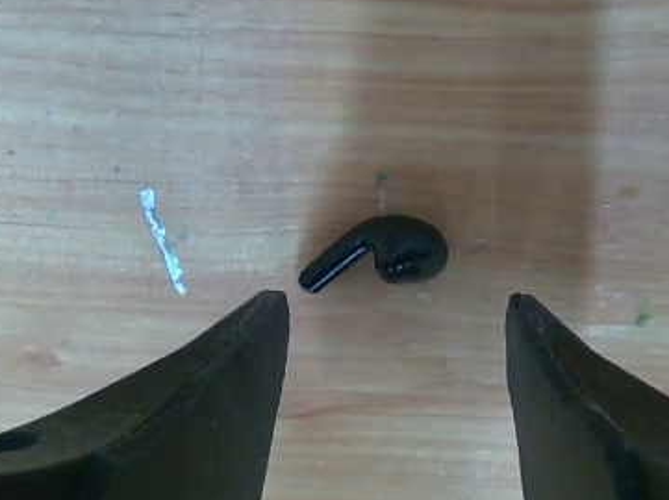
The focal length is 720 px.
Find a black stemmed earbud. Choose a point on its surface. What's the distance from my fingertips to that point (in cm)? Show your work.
Where the fingertips would meet: at (395, 314), depth ≈ 14.9 cm
Black stemmed earbud: at (382, 252), depth ≈ 15.4 cm
Forward = object depth - fingertip depth = 15.4 - 14.9 = 0.5 cm
Right of the fingertips ≈ -0.3 cm
Down from the fingertips ≈ -1.2 cm
Straight-line distance = sqrt(forward^2 + right^2 + down^2) = sqrt(0.5^2 + (-0.3)^2 + (-1.2)^2) = 1.3 cm
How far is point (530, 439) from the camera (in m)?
0.119
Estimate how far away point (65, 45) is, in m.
0.141
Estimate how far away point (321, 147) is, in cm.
14.8
